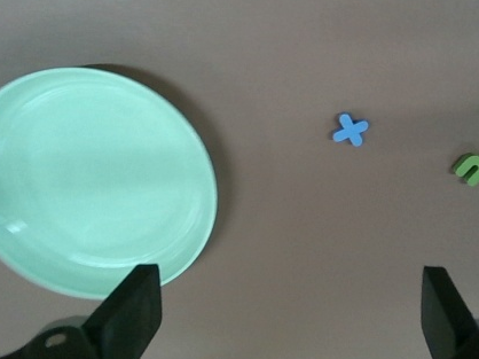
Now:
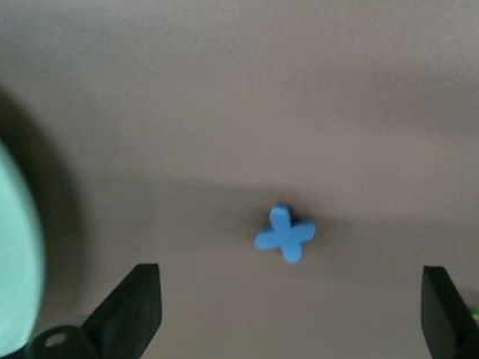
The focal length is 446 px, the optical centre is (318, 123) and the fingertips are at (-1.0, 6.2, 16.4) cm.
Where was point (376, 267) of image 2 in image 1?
[408, 139]
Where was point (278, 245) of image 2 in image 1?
[347, 137]
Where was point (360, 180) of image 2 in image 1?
[389, 87]
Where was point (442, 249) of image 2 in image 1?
[446, 120]
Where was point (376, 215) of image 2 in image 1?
[402, 106]
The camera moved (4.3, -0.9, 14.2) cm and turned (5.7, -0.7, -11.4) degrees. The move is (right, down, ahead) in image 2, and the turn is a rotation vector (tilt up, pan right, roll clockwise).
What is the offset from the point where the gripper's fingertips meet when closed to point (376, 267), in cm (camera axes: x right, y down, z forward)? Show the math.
Same point in image 1: (408, 139)
Lens distortion: small
With the camera's turn undone = (408, 139) rotated by (-5.7, 0.7, 11.4) degrees = (405, 202)
Parallax in y = 202 - 267 = -65 px
Pixels from centre = 202 - 123 = 79 px
Depth = (focal length · move down - pixels from centre · move ahead) / parallax = (446 · (-0.9) - 79 · 14.2) / (-65) = (-401.4 - 1121.8) / (-65) = -1523.2 / (-65) = 23.4 cm
Right of the camera = (x - centre x) · depth / focal length = (376 - 318) · 23.4 / 446 = 3.0 cm
Down from the camera = (y - centre y) · depth / focal length = (267 - 123) · 23.4 / 446 = 7.6 cm
Offset = (right, down, depth) - fingertips = (3.0, 7.6, 23.4) - (-1.0, 6.2, 16.4) = (4.0, 1.4, 7.0) cm
Would the fingertips close on that exact spot? no
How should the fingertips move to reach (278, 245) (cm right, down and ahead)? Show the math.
Same point in image 1: (347, 137)
Lens distortion: small
With the camera's turn undone = (347, 137) rotated by (-5.7, 0.7, 11.4) degrees = (345, 188)
Parallax in x = 345 - 278 = 67 px
Pixels from centre = 345 - 318 = 27 px
Depth = (focal length · move right - pixels from centre · move ahead) / parallax = (446 · 4.3 - 27 · 14.2) / 67 = (1917.8 - 383.4) / 67 = 1534.4 / 67 = 22.9 cm
Right of the camera = (x - centre x) · depth / focal length = (278 - 318) · 22.9 / 446 = -2.1 cm
Down from the camera = (y - centre y) · depth / focal length = (245 - 123) · 22.9 / 446 = 6.3 cm
Offset = (right, down, depth) - fingertips = (-2.1, 6.3, 22.9) - (-1.0, 6.2, 16.4) = (-1.1, 0.1, 6.5) cm
Would the fingertips close on that exact spot? no
